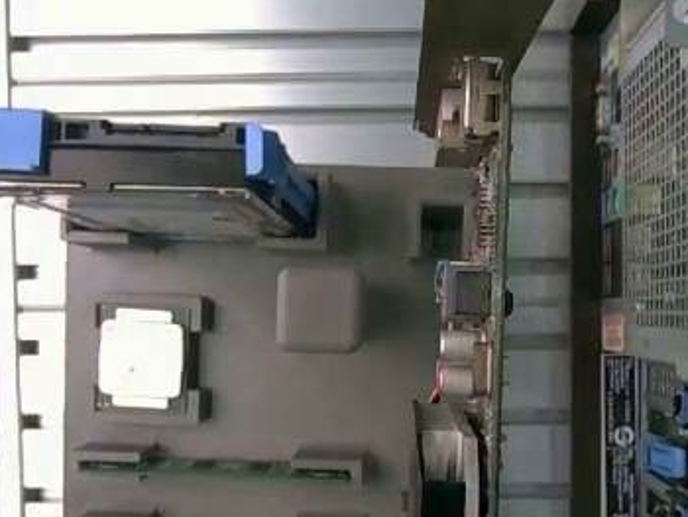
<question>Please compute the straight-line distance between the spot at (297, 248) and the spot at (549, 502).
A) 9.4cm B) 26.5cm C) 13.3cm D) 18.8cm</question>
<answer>D</answer>
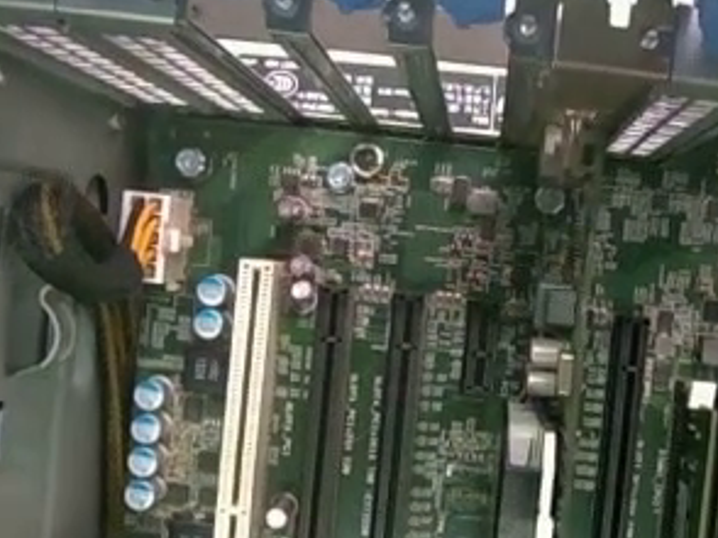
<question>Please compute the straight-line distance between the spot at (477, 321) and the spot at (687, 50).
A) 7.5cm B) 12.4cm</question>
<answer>B</answer>
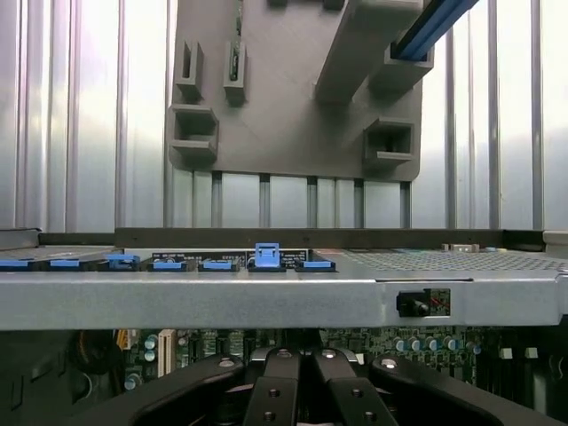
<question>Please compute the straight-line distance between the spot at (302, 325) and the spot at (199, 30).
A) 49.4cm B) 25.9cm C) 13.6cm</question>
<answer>B</answer>
